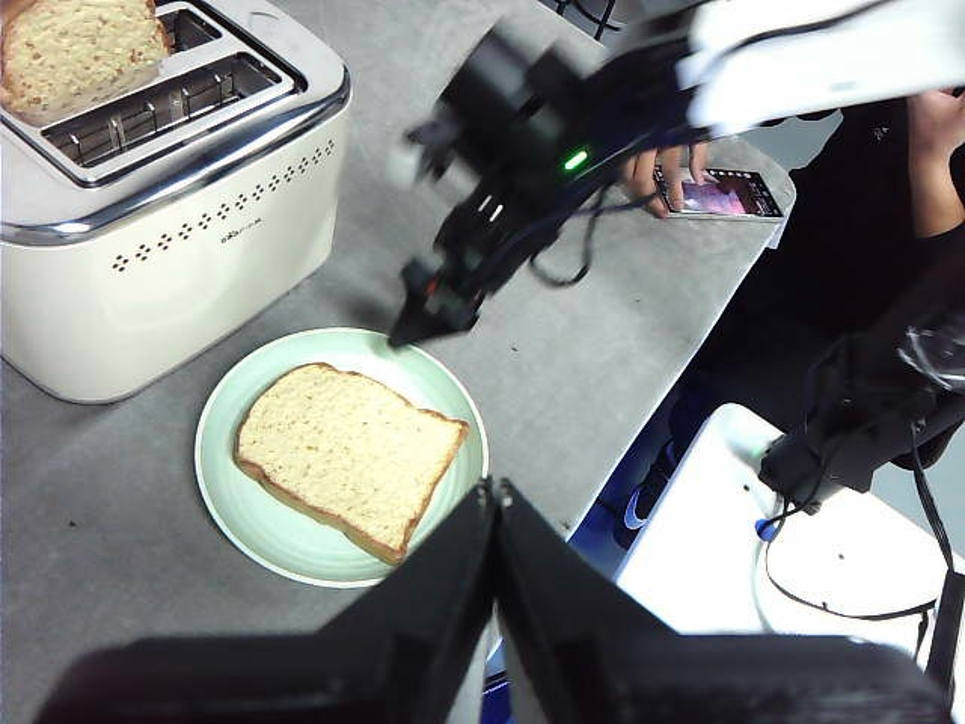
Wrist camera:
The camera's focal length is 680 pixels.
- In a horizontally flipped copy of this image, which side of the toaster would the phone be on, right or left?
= left
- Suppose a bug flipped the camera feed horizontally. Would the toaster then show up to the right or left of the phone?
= right
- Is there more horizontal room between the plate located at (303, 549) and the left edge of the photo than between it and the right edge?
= no
